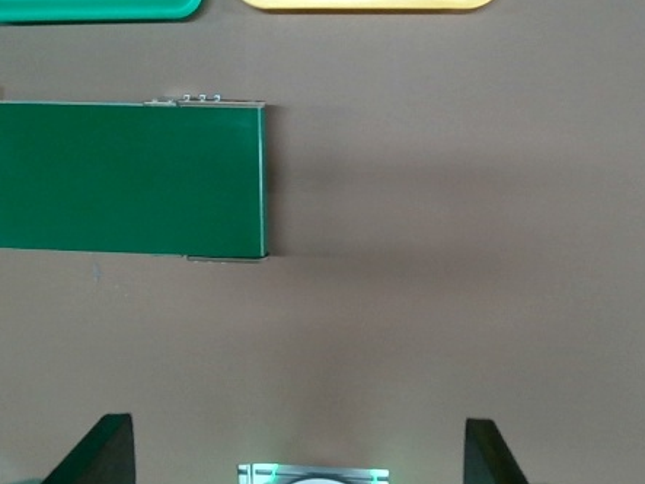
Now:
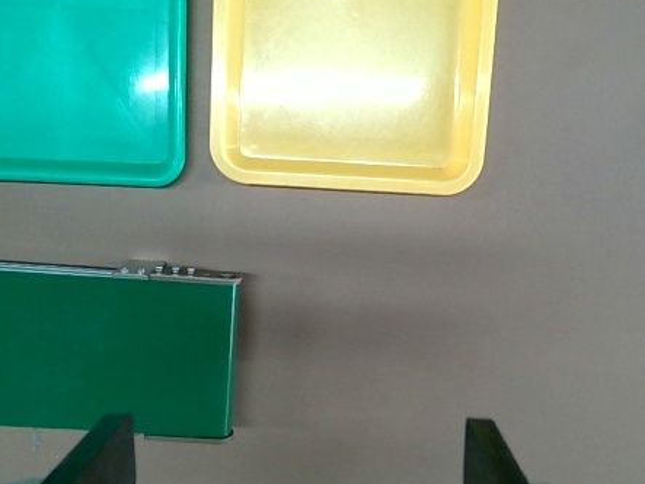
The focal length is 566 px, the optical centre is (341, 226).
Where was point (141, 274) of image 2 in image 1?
[170, 102]
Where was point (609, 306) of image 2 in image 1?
out of view
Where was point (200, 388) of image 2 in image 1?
[234, 211]
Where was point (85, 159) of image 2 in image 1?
out of view
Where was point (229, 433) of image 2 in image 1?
[265, 254]
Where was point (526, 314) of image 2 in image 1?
[556, 135]
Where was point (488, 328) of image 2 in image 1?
[517, 151]
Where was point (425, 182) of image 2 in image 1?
out of view
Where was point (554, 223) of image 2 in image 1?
[587, 37]
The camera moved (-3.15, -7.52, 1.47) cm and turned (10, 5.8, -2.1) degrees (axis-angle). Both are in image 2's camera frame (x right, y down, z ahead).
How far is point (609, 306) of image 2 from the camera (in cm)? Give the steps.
Same point in image 1: out of view, so can't triangulate
Depth ≈ 59.6 cm
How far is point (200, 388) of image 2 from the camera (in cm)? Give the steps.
Same point in image 1: (234, 211)
Lens distortion: small
With the camera's turn undone = (234, 211) rotated by (-10, -5.8, 2.1) degrees = (171, 306)
Disparity in y = 306 - 388 = -82 px
Pixels from centre = 306 - 226 = 80 px
Depth = (focal length · move down - pixels from centre · move ahead) / disparity = (566 · (-7.52) - 80 · 1.47) / (-82) = (-4256.32 - 117.6) / (-82) = -4373.92 / (-82) = 53.3 cm
